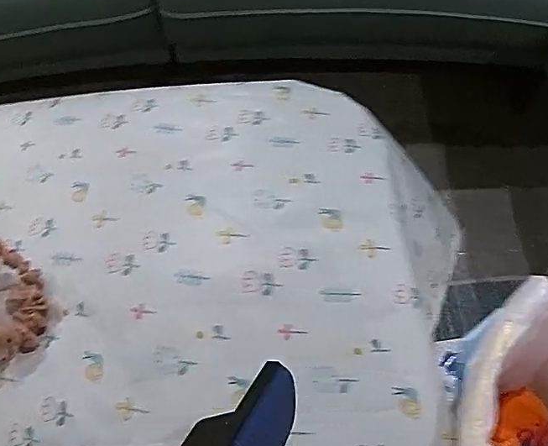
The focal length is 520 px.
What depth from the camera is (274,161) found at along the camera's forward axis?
395 millimetres

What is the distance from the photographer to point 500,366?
26.4 centimetres

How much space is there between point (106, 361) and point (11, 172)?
0.634 feet

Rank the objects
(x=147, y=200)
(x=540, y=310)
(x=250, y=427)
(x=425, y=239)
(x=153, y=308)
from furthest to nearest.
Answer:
1. (x=425, y=239)
2. (x=147, y=200)
3. (x=153, y=308)
4. (x=540, y=310)
5. (x=250, y=427)

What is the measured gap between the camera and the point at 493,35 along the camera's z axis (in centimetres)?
77.3

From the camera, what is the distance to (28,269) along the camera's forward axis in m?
0.330

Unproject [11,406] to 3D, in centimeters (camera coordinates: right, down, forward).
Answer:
(-18.0, 11.3, 29.2)

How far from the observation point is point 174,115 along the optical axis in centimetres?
42.7

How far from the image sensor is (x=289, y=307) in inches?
12.80

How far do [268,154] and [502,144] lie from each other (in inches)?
30.46

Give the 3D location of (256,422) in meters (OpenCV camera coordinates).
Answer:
(-0.005, 0.041, 0.102)

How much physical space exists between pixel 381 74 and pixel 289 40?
38.6 centimetres

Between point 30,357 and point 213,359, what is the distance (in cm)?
12.9

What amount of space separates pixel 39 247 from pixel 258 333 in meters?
0.178

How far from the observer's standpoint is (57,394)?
29.7 cm

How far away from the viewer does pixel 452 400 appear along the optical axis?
0.941 ft

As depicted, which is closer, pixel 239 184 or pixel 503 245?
pixel 239 184

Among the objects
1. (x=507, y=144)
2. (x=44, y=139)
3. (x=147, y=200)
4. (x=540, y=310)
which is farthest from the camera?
(x=507, y=144)

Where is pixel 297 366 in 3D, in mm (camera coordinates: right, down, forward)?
(12, 85, 303)

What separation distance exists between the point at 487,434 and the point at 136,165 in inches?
12.24

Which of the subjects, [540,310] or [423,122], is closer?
[540,310]

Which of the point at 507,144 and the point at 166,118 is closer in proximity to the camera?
the point at 166,118

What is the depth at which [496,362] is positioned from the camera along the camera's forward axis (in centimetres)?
26.5
